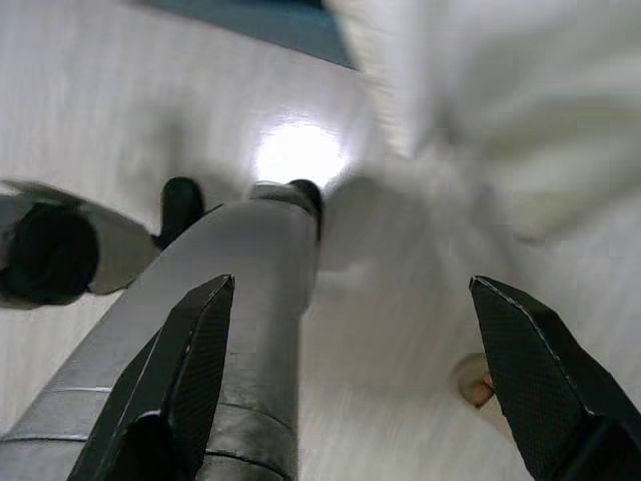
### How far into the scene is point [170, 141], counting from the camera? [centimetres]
Approximately 62.6 centimetres

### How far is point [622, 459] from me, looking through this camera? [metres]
Approximately 0.065 metres

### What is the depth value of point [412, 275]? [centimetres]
Approximately 62.3 centimetres

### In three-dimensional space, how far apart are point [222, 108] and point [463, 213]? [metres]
Approximately 0.394 metres

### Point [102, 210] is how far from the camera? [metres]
Approximately 0.391 metres

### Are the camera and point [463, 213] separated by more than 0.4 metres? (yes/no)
Yes

